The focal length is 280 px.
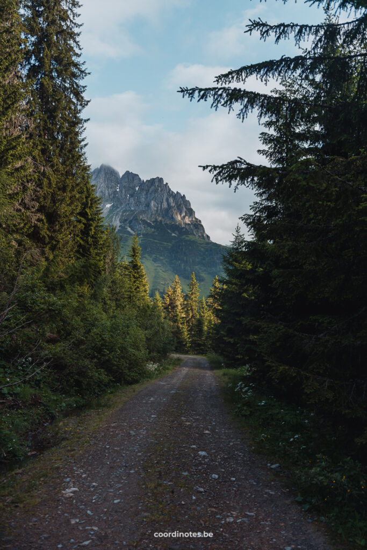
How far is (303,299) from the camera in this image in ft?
24.2

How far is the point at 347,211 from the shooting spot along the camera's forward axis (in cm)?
405

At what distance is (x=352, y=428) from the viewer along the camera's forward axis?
465 centimetres

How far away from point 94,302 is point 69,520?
1285cm

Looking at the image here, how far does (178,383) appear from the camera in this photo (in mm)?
16500

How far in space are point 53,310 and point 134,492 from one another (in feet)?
23.0

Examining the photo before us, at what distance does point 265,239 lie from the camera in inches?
241

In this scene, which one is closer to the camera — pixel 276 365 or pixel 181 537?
pixel 181 537

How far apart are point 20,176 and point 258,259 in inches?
469

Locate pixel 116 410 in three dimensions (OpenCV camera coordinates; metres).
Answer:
(-2.34, 4.76, 9.77)

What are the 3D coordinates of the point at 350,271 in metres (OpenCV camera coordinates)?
(2.77, -0.06, 4.63)

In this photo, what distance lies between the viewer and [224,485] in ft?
16.4

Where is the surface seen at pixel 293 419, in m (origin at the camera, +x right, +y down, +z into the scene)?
(2.80, 3.69, 7.09)

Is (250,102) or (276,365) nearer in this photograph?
(276,365)

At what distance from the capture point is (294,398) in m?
8.45

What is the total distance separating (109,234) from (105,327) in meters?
17.1

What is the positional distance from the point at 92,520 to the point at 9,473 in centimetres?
238

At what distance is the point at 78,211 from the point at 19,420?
17.0 meters

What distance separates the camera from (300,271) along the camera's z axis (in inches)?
213

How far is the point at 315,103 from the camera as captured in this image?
5.53 m

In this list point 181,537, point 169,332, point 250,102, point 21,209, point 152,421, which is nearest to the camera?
point 181,537

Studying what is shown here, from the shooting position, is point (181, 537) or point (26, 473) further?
point (26, 473)

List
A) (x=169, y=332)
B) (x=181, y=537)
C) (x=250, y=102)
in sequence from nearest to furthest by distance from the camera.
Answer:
(x=181, y=537)
(x=250, y=102)
(x=169, y=332)
